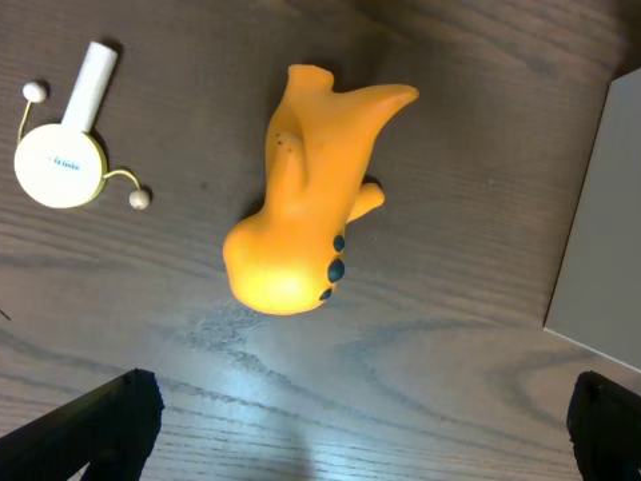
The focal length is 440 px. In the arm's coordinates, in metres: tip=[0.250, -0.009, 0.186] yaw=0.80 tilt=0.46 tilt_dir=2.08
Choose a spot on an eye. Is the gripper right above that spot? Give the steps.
Eye: at (335, 267)
Spot straight below the gripper: (320, 299)
Gap right in the image ≈ 0.008 m
Gap up in the image ≈ 0.018 m
Image right, in the arm's axes = (cos(yaw), sin(yaw)) = (cos(0.80), sin(0.80)) = (0.697, 0.717)
Image up, in the arm's axes = (-sin(yaw), cos(yaw)) = (-0.717, 0.697)
Move = gap right × image right + gap up × image up = 0.008 × (0.697, 0.717) + 0.018 × (-0.717, 0.697) = (-0.007, 0.018) m
New position = tip + move = (0.250, -0.009) + (-0.007, 0.018) = (0.243, 0.009) m
Distance to move = √((-0.007)² + 0.018²) = 0.019 m
Lined up (within 0.02 m)? 0.019 < 0.02, so yes
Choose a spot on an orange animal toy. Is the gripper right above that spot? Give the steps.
Orange animal toy: at (285, 242)
Spot straight below the gripper: (320, 299)
Gap right in the image ≈ -0.019 m
Gap up in the image ≈ 0.031 m
Image right, in the arm's axes = (cos(yaw), sin(yaw)) = (cos(0.80), sin(0.80)) = (0.697, 0.717)
Image up, in the arm's axes = (-sin(yaw), cos(yaw)) = (-0.717, 0.697)
Move = gap right × image right + gap up × image up = -0.019 × (0.697, 0.717) + 0.031 × (-0.717, 0.697) = (-0.035, 0.008) m
New position = tip + move = (0.250, -0.009) + (-0.035, 0.008) = (0.215, -0.001) m
Distance to move = √((-0.035)² + 0.008²) = 0.036 m
Lined up (within 0.02 m)? 0.036 ≥ 0.02, so no
